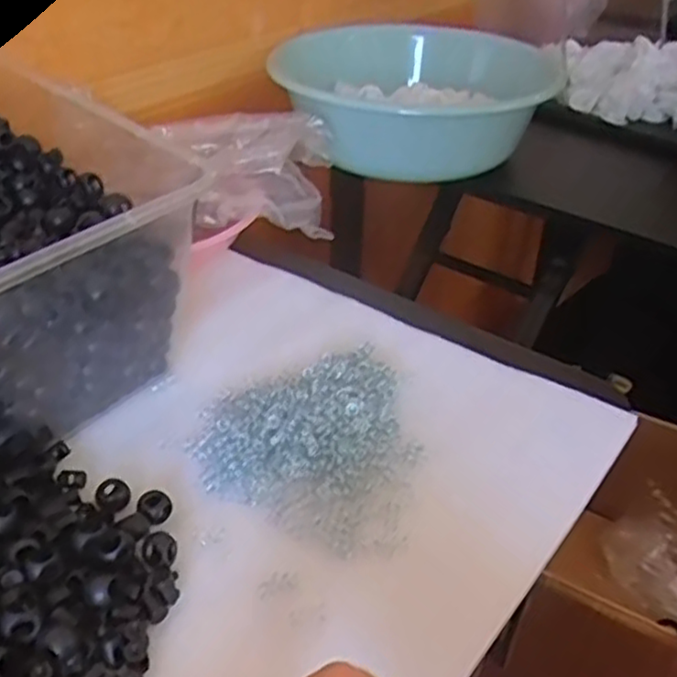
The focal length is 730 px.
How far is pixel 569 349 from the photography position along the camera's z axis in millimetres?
1072

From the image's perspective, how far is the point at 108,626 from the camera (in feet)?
1.05

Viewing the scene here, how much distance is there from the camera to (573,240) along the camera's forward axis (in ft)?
2.59

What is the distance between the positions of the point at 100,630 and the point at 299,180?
391 millimetres

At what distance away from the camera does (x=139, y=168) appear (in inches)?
24.56

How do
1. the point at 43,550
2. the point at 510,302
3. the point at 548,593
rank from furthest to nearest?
the point at 510,302 → the point at 548,593 → the point at 43,550

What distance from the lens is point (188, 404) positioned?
17.70 inches

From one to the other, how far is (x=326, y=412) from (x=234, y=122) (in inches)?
12.84

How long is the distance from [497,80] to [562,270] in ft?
0.74

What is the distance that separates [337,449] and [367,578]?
7.7 centimetres

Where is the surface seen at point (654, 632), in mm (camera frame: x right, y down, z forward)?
(225, 210, 525)

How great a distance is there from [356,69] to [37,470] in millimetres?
599

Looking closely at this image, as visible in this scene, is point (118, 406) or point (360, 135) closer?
point (118, 406)

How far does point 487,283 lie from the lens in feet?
2.92

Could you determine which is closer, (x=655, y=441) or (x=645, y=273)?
(x=655, y=441)

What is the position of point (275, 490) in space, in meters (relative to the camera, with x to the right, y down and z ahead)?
(-0.034, 0.081, 0.392)

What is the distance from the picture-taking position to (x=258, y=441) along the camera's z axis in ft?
1.33

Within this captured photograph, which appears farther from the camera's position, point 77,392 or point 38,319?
point 77,392

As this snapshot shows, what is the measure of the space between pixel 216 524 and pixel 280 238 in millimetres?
259

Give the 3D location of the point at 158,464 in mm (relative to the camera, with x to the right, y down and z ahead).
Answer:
(-100, 70, 406)

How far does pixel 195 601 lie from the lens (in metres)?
0.34

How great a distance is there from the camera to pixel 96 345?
1.325 feet

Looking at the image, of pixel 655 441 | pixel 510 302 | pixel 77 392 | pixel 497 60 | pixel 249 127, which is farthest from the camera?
pixel 510 302
